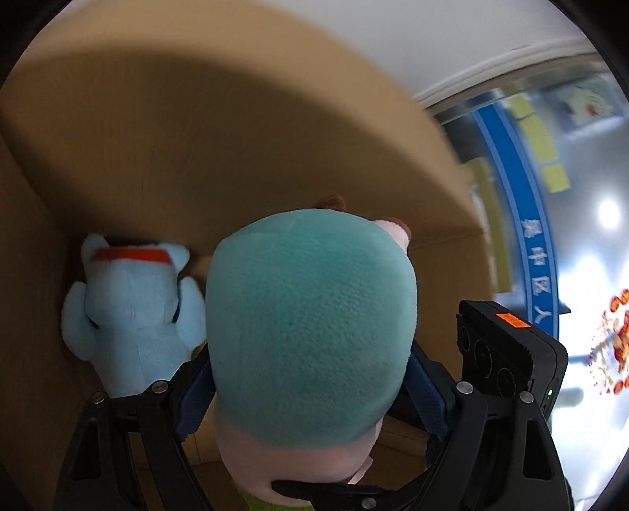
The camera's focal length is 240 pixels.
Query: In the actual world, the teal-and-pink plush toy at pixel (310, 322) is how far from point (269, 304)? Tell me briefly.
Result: Roughly 1.3 centimeters.
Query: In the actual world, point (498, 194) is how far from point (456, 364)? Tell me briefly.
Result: Roughly 55.9 centimeters.
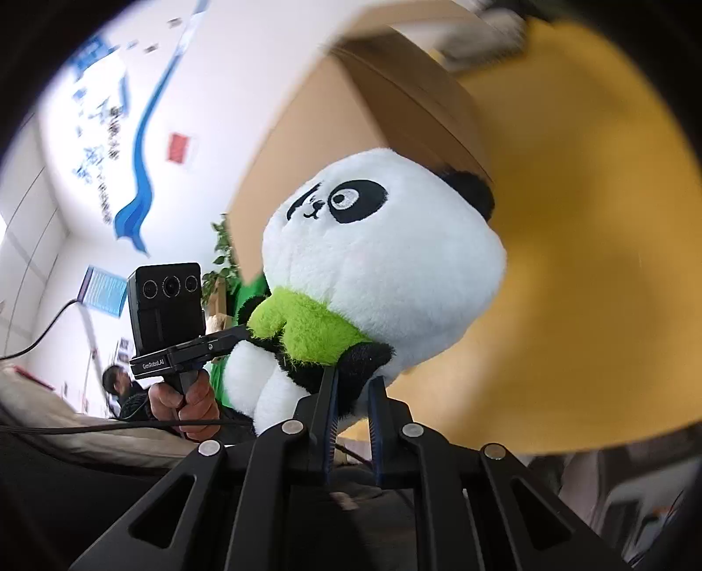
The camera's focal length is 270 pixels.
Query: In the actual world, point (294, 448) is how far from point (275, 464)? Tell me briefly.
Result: Roughly 1.2 centimeters.
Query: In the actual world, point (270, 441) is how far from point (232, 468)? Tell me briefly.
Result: Roughly 1.5 centimeters.
